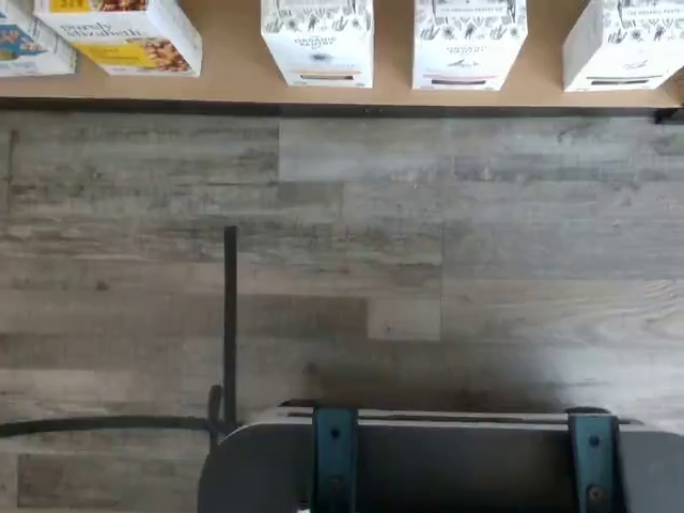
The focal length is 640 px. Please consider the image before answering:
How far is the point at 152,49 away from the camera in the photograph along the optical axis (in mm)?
813

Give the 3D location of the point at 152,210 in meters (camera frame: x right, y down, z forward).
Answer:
(-0.302, -0.089, 0.982)

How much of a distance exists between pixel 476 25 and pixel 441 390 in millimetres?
496

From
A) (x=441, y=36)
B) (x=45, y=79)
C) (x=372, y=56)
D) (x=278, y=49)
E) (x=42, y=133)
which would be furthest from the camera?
(x=42, y=133)

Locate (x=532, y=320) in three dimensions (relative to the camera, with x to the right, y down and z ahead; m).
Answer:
(0.261, 0.074, 0.929)

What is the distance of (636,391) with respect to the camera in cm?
91.2

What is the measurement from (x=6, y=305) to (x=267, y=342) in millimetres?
406

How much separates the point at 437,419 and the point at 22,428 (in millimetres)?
676

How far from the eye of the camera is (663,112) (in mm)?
917

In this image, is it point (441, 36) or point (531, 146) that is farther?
point (531, 146)

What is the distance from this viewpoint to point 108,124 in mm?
996

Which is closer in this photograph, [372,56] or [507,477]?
[507,477]

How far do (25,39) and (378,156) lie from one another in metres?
0.49

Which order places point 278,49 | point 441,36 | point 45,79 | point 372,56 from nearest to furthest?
1. point 441,36
2. point 278,49
3. point 372,56
4. point 45,79

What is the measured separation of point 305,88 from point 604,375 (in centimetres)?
58.4

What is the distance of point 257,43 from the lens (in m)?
0.91

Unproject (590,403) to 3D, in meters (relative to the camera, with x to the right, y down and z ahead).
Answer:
(0.338, 0.191, 0.915)

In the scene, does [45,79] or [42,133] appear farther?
[42,133]

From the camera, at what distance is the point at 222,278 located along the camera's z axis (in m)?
0.97

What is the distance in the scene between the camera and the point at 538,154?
0.95 meters

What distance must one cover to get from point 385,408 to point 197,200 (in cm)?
42.0

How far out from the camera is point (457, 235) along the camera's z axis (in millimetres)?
945

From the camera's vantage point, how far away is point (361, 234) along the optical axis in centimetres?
95.6
